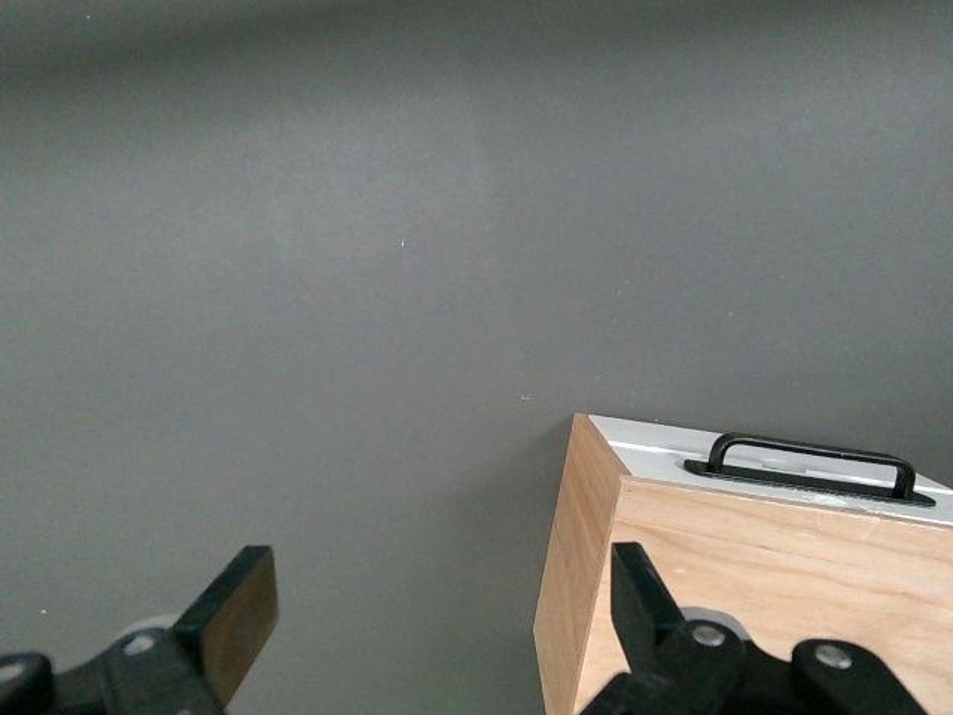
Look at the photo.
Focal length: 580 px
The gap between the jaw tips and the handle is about 355mm.
